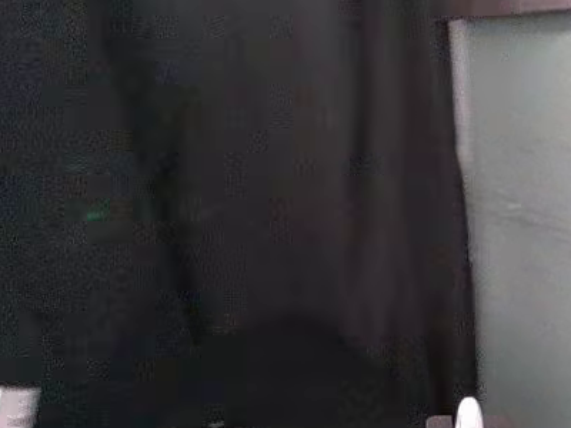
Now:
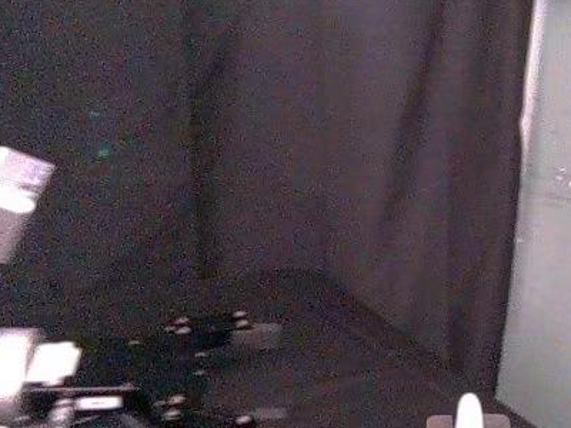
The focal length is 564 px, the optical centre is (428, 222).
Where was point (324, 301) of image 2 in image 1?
[302, 352]
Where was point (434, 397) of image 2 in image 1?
out of view
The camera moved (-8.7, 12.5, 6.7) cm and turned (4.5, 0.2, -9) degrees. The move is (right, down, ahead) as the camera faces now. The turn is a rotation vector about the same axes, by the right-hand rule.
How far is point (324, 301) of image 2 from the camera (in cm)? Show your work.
Same point in image 1: (302, 352)
Lens distortion: small
With the camera's turn undone = (302, 352) rotated by (-4.5, -0.2, 9) degrees = (275, 377)
Parallax in y = 377 - 301 = 76 px
Pixels from centre = 377 - 222 = 155 px
Depth = (focal length · move down - pixels from centre · move ahead) / parallax = (564 · 12.5 - 155 · 6.7) / 76 = (7050 - 1038.5) / 76 = 6011.5 / 76 = 79.1 cm
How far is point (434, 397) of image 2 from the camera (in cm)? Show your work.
Same point in image 1: out of view, so can't triangulate
Depth by eye ≈ 57.9 cm
